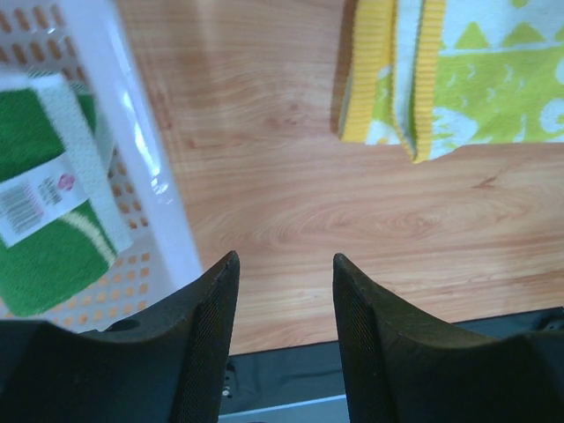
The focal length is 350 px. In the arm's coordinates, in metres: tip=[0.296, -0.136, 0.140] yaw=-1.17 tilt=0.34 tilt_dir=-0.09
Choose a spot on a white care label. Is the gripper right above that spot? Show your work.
White care label: at (41, 194)
Where the gripper would land: (258, 150)
Error right in the picture ≈ -0.118 m
Error up in the picture ≈ 0.011 m (as if seen from straight overhead; perspective puts the point's pixel below the landing spot)
Picture right, in the arm's axes = (cos(yaw), sin(yaw)) = (cos(-1.17), sin(-1.17)) = (0.390, -0.921)
Picture up, in the arm's axes = (-sin(yaw), cos(yaw)) = (0.921, 0.390)
Move = error right × picture right + error up × picture up = -0.118 × (0.390, -0.921) + 0.011 × (0.921, 0.390) = (-0.036, 0.113) m
New position = tip + move = (0.296, -0.136) + (-0.036, 0.113) = (0.260, -0.023) m
Length of the move = √((-0.036)² + 0.113²) = 0.119 m
Lined up (within 0.02 m)? 0.119 ≥ 0.02, so no
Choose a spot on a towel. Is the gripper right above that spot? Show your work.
Towel: at (65, 256)
Where the gripper would land: (258, 150)
Error right in the picture ≈ -0.117 m
Error up in the picture ≈ -0.028 m
Picture right, in the arm's axes = (cos(yaw), sin(yaw)) = (cos(-1.17), sin(-1.17)) = (0.390, -0.921)
Picture up, in the arm's axes = (-sin(yaw), cos(yaw)) = (0.921, 0.390)
Move = error right × picture right + error up × picture up = -0.117 × (0.390, -0.921) + (-0.028) × (0.921, 0.390) = (-0.071, 0.097) m
New position = tip + move = (0.296, -0.136) + (-0.071, 0.097) = (0.225, -0.039) m
Length of the move = √((-0.071)² + 0.097²) = 0.120 m
Lined up (within 0.02 m)? 0.120 ≥ 0.02, so no
